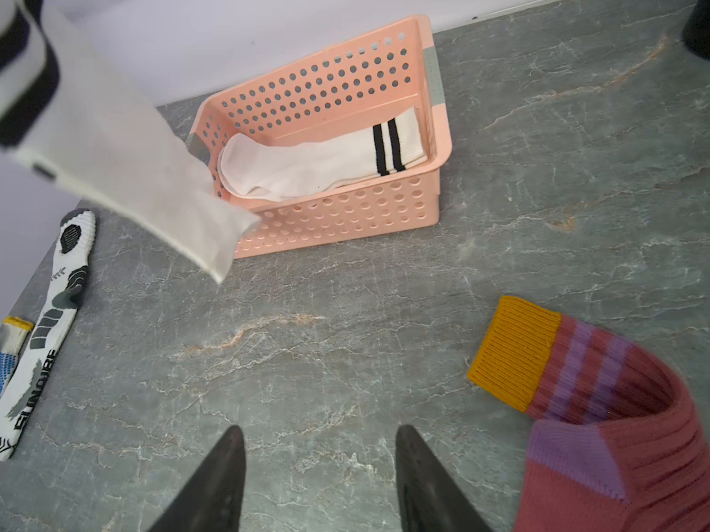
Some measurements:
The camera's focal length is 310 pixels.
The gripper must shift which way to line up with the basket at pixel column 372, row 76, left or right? Pretty sure it's right.
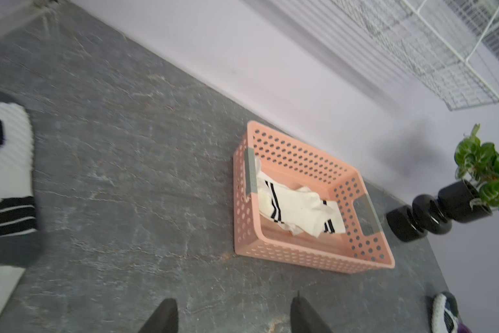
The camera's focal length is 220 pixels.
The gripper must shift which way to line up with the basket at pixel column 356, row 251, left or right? Pretty sure it's right.
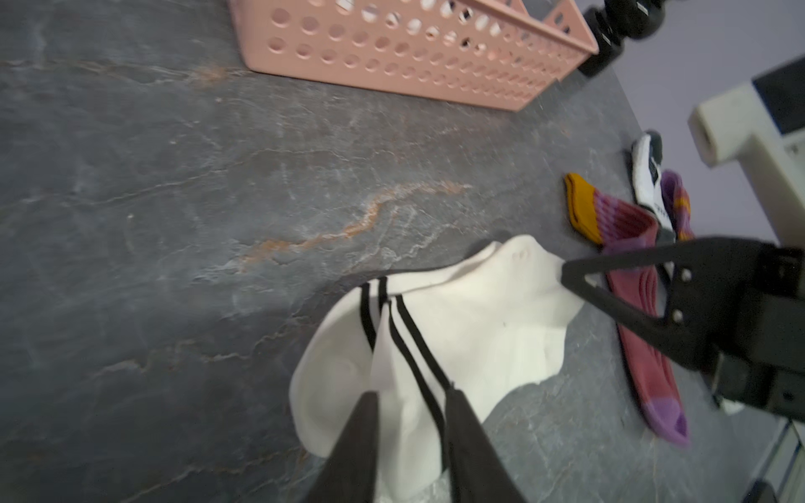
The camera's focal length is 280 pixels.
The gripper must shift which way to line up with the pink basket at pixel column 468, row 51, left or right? Pretty sure it's right.
